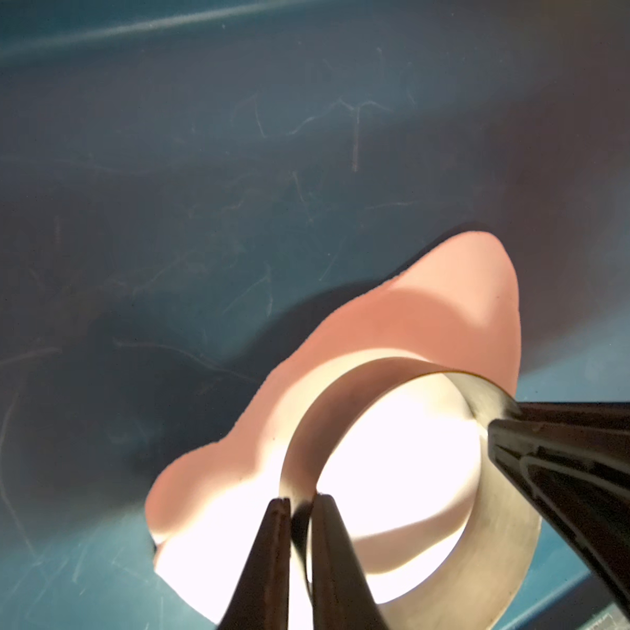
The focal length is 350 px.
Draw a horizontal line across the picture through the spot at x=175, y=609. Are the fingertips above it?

Yes.

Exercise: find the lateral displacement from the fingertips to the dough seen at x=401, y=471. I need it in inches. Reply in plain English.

1.5 inches right to line up with the dough seen at x=401, y=471.

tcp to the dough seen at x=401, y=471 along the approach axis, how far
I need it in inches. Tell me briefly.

It's 1.2 inches.

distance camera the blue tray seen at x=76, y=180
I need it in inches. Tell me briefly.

About 4.1 inches from the camera.

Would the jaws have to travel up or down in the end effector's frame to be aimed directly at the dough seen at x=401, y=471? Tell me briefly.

Shift down.

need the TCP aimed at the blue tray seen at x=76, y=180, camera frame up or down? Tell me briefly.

Nudge it up.

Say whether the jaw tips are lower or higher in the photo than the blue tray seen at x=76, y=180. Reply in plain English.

The jaw tips are lower in the photo.

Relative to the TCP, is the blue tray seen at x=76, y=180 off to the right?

No.

